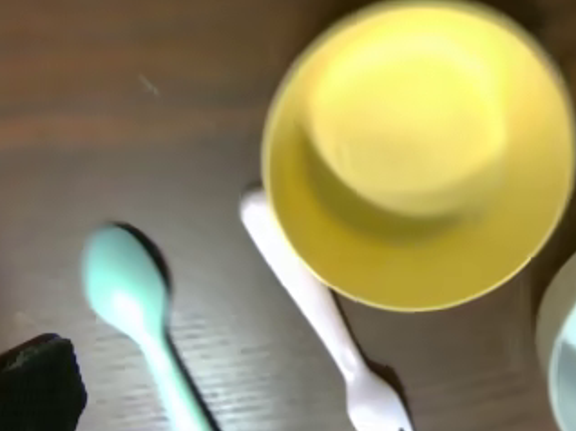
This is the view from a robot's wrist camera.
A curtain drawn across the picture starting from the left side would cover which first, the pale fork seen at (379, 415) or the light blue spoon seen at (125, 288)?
the light blue spoon
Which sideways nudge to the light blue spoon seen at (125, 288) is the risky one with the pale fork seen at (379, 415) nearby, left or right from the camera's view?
right
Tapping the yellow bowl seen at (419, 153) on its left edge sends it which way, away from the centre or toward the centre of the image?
away from the centre
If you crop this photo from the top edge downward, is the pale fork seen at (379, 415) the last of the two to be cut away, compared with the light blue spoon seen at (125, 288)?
yes
